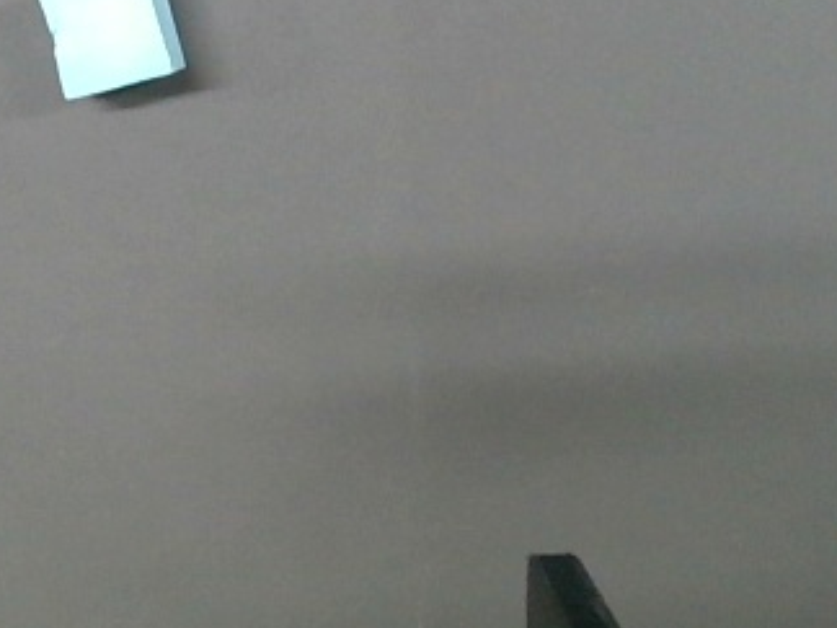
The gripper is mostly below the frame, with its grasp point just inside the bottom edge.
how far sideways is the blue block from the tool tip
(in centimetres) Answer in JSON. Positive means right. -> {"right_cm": -9.1}
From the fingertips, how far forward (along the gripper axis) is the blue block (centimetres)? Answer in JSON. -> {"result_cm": 36.6}
